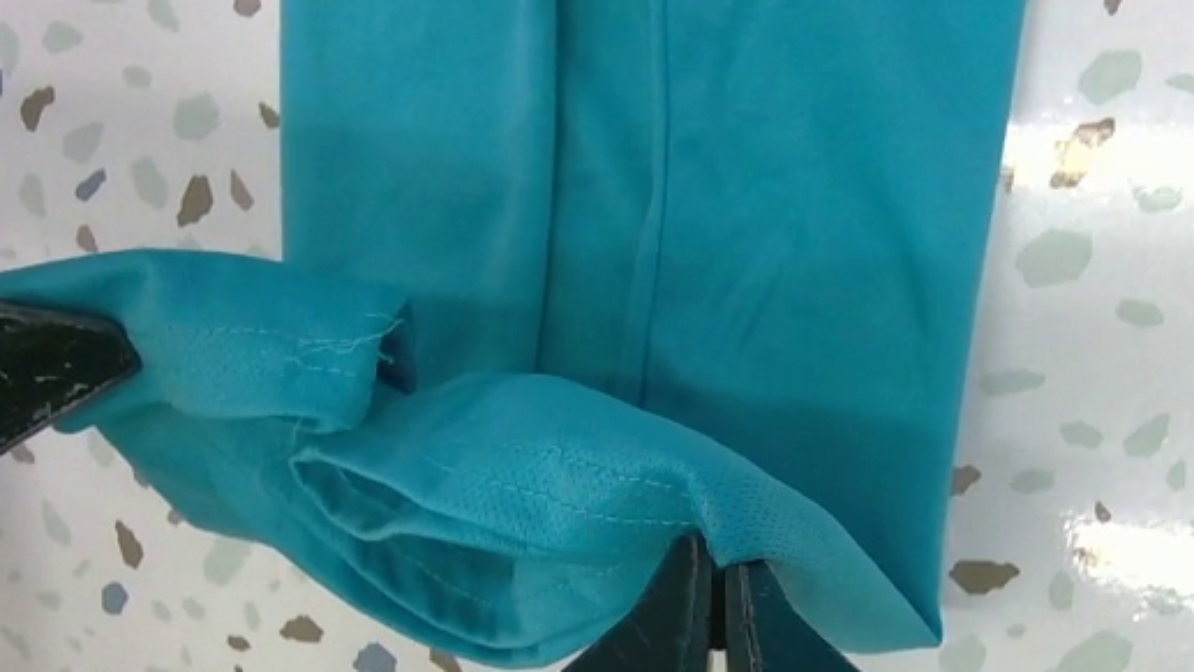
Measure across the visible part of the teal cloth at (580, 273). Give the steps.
True span ≈ 22.0 cm
Edges: (5, 273), (978, 273)
Span in pixels = 978 - 5 = 973 px
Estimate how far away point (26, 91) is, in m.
0.321
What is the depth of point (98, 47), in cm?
30.9
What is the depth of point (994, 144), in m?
0.234
